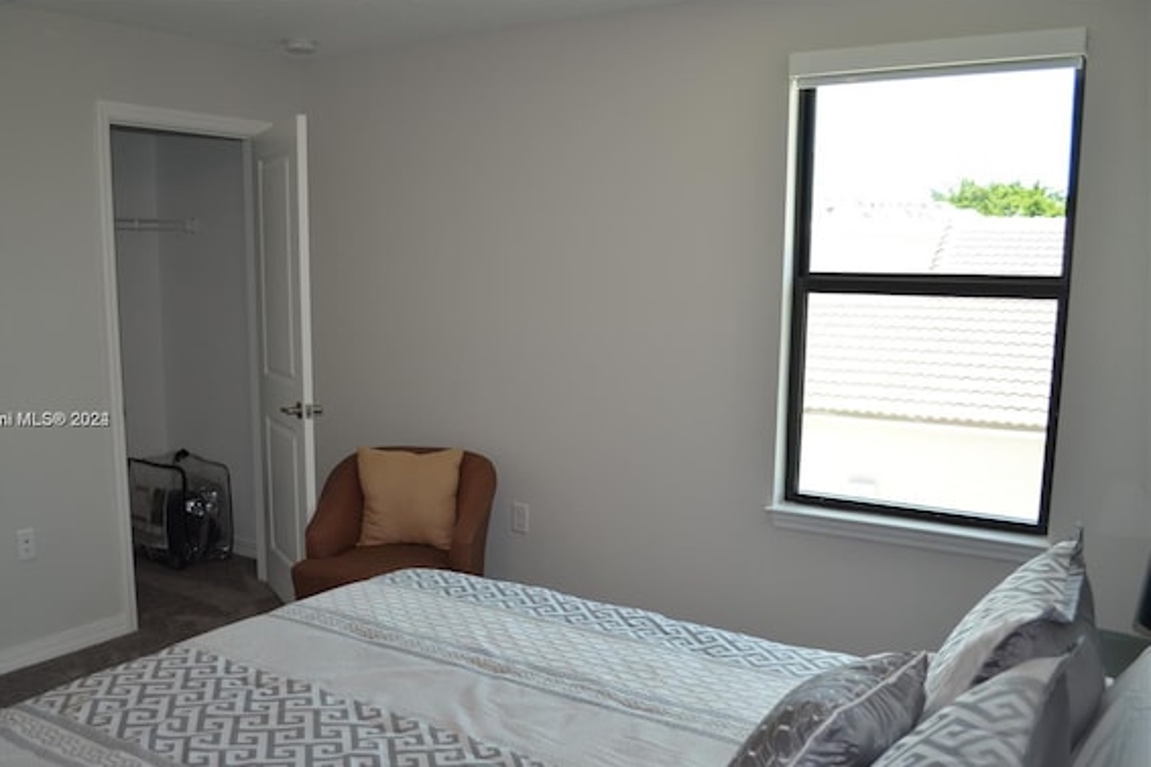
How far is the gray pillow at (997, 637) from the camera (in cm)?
139.6
